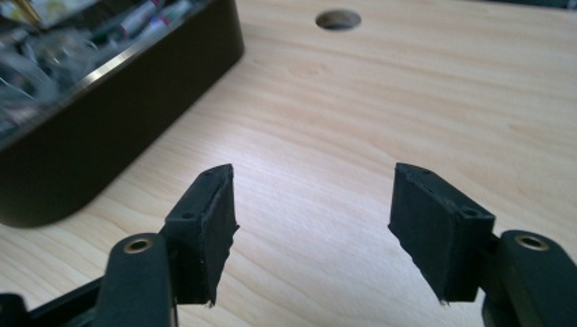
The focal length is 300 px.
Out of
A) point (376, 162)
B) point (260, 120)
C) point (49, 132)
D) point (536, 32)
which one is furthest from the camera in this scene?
point (536, 32)

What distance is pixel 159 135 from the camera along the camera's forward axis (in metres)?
0.230

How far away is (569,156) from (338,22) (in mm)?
246

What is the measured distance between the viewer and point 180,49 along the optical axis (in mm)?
218

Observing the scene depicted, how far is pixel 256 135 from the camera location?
0.225 m

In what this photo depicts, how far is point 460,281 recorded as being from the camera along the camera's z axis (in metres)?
0.071

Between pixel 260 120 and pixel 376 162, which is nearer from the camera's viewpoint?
pixel 376 162

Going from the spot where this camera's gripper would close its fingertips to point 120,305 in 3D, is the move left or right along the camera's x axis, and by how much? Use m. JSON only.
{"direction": "left", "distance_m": 0.037}

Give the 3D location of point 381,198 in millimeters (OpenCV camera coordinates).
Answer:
(59, 21, 185)

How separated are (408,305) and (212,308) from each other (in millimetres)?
99

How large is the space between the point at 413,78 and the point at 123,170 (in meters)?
0.243

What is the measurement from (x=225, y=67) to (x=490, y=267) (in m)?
0.256

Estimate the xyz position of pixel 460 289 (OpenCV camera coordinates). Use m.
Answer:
(0.042, 0.031, 0.072)

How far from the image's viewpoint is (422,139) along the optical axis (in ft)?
0.692

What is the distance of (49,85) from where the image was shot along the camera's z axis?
0.200 metres

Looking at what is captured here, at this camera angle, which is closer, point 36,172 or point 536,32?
point 36,172

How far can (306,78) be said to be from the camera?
263 mm

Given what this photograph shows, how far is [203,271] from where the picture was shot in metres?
0.069

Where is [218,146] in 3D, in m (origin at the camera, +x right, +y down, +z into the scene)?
(-0.052, -0.014, 0.221)

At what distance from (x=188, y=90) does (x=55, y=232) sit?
0.134m

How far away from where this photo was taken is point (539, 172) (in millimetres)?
188

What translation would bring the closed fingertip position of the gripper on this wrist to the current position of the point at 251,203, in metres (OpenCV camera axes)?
(-0.032, 0.017, 0.077)

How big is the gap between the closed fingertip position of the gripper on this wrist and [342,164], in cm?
9.6

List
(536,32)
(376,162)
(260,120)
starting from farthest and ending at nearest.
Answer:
(536,32) > (260,120) > (376,162)

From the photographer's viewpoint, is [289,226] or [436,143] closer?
[289,226]

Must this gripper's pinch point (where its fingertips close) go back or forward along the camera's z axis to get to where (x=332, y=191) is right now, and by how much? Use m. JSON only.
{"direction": "forward", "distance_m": 0.078}

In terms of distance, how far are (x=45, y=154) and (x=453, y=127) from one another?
0.862ft
